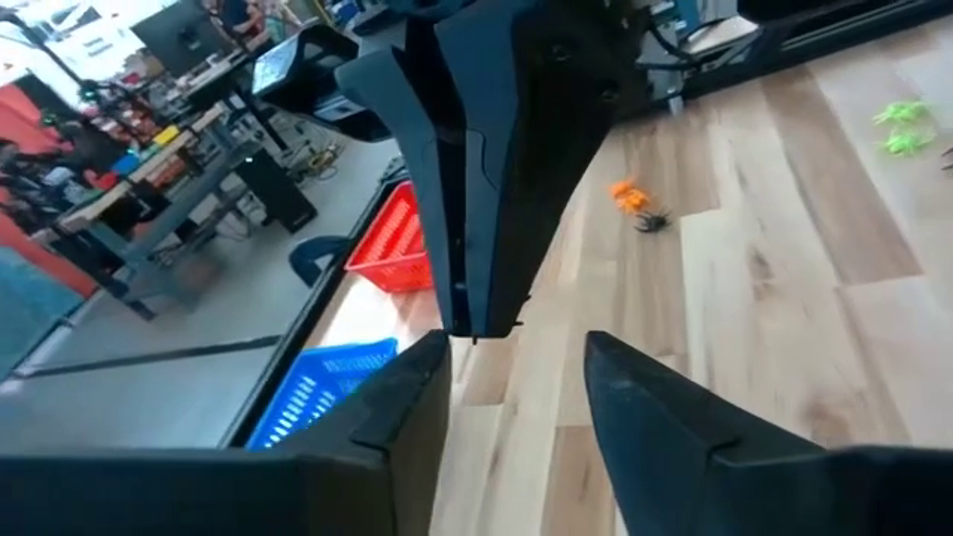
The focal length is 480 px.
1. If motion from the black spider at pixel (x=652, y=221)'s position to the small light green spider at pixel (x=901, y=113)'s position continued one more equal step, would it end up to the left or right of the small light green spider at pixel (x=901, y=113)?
right
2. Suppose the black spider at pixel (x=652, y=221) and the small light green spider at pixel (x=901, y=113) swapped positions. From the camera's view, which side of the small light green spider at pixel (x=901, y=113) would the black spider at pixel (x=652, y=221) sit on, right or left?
right
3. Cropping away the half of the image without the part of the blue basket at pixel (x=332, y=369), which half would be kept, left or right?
left
